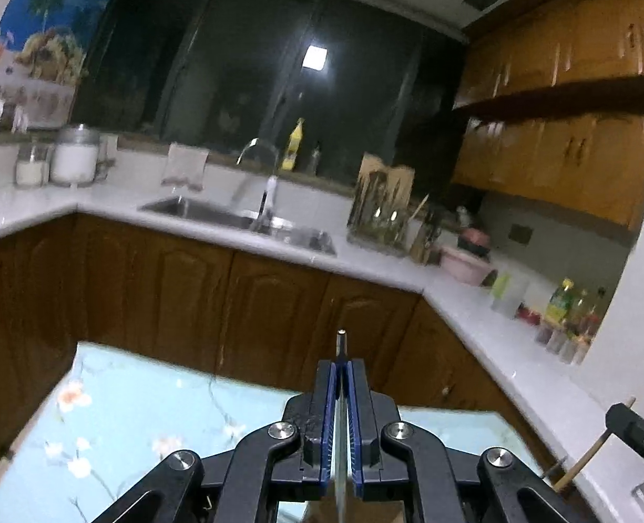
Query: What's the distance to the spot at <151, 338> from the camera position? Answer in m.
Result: 1.186 m
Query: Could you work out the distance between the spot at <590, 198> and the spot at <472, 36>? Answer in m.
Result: 1.396 m
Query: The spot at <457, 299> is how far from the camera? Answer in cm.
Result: 113.5 cm
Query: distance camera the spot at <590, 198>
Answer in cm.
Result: 72.9 cm
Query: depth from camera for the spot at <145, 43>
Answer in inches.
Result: 57.0 in
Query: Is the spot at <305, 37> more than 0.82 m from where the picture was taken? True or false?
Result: True
